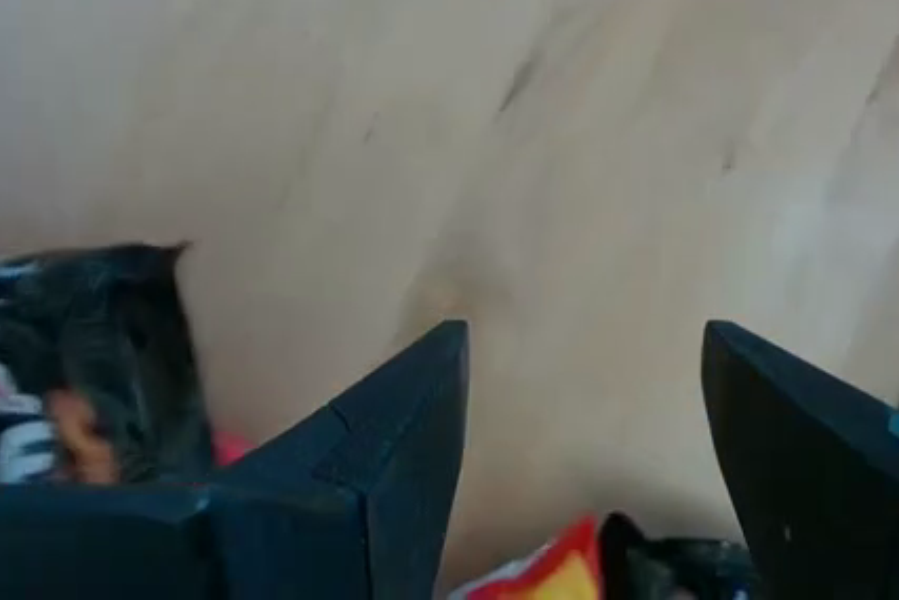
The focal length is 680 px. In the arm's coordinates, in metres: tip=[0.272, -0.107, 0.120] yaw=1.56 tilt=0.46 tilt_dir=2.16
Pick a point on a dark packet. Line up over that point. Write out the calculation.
Dark packet: pixel (20, 401)
Spot straight below the gripper: (407, 251)
Error right in the image ≈ -0.094 m
Error up in the image ≈ -0.017 m
Image right, in the arm's axes = (cos(yaw), sin(yaw)) = (cos(1.56), sin(1.56)) = (0.011, 1.000)
Image up, in the arm's axes = (-sin(yaw), cos(yaw)) = (-1.000, 0.011)
Move = error right × image right + error up × image up = -0.094 × (0.011, 1.000) + (-0.017) × (-1.000, 0.011) = (0.016, -0.094) m
Target = tip + move = (0.272, -0.107) + (0.016, -0.094) = (0.288, -0.201) m
Length of the move = √(0.016² + (-0.094)²) = 0.095 m
Lined up to begin with (within 0.02 m)? 0.095 ≥ 0.02, so no
